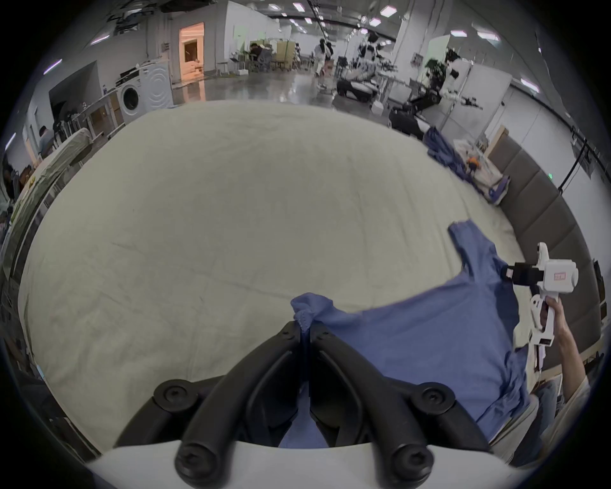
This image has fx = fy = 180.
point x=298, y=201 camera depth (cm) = 29.7
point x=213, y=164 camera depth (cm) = 32.3
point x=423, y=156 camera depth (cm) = 56.3
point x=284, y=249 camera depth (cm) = 24.3
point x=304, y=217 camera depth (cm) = 27.9
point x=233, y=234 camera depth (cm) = 24.2
